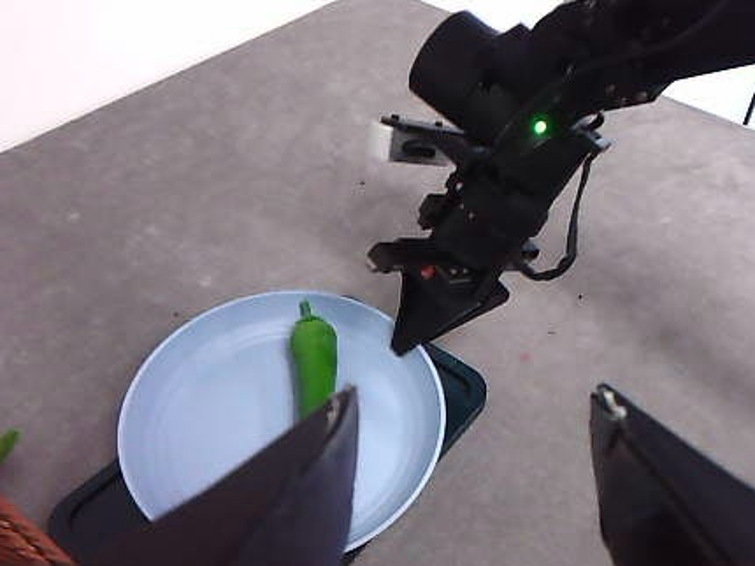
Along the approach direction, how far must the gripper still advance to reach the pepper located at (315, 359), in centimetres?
38.3 centimetres

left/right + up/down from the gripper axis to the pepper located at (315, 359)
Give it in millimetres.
113 millimetres left / 194 millimetres down

